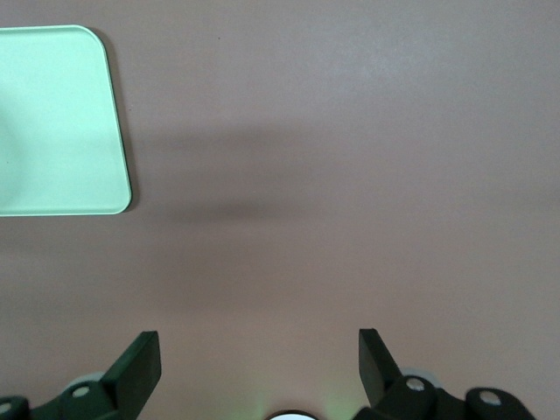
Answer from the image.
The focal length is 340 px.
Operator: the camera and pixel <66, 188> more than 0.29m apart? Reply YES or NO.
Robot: YES
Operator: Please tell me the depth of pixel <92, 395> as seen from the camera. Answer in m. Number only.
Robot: 0.101
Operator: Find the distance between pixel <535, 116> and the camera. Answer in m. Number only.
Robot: 0.457
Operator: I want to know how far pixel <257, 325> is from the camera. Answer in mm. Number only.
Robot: 595
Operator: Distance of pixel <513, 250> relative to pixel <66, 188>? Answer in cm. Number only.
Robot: 70.4
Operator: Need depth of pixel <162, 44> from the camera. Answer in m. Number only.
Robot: 0.454
